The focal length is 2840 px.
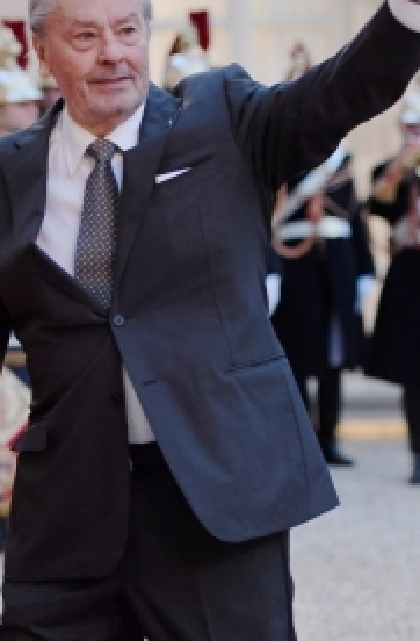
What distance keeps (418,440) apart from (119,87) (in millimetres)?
9448

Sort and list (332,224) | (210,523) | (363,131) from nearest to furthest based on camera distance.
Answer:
(210,523), (332,224), (363,131)

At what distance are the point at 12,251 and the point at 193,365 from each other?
1.11 ft

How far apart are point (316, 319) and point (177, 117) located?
10.2 meters

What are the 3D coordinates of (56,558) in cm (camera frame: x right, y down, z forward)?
(-23, 36, 428)

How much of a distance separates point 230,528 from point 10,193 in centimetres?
65

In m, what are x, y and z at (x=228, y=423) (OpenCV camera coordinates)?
(0.03, 0.15, 4.19)

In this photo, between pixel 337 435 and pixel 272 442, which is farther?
pixel 337 435

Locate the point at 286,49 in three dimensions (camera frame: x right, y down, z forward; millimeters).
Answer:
(560, -1980, 20935)

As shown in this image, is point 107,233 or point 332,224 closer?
point 107,233

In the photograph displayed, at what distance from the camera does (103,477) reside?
167 inches

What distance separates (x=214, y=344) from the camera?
422cm

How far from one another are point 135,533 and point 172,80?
1009 centimetres

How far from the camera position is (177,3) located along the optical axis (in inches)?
823

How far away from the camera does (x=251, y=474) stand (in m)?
4.18

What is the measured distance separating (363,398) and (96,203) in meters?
14.7

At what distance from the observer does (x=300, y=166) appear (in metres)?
4.25

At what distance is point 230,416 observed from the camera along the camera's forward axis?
4.20m

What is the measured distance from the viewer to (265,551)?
4.25 m

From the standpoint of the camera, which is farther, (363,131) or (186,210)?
(363,131)

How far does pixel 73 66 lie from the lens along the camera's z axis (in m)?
4.27

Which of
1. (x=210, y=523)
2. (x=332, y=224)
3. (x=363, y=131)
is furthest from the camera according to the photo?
(x=363, y=131)

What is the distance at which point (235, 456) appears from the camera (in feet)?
13.7
